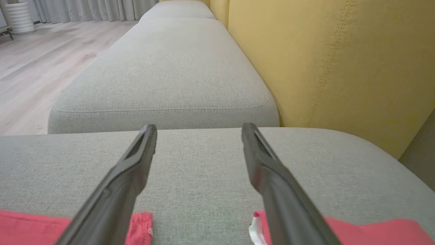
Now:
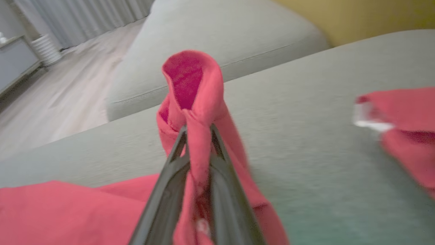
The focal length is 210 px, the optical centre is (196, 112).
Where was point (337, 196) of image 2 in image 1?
out of view
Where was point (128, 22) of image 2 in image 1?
[117, 19]
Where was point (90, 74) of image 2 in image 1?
[57, 58]
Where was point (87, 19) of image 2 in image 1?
[75, 2]
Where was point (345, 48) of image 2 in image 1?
[283, 133]
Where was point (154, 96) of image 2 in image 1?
[103, 117]
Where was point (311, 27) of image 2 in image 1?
[268, 97]
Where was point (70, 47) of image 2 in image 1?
[47, 22]
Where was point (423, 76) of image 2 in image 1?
[329, 189]
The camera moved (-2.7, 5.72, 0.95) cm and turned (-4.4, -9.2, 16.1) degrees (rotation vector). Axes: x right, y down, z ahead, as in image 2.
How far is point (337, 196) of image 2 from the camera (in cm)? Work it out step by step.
Same point in image 1: out of view, so can't triangulate
Depth by eye ≈ 14.1 cm
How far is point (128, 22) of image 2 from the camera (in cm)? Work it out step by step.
Same point in image 1: (117, 19)
Lens distortion: small
Corrected for the turn = (117, 19) rotated by (4.4, 9.2, -16.1) degrees = (127, 26)
Parallax in y = 26 - 22 = 4 px, too small to triangulate
Depth by eye ≈ 331.2 cm
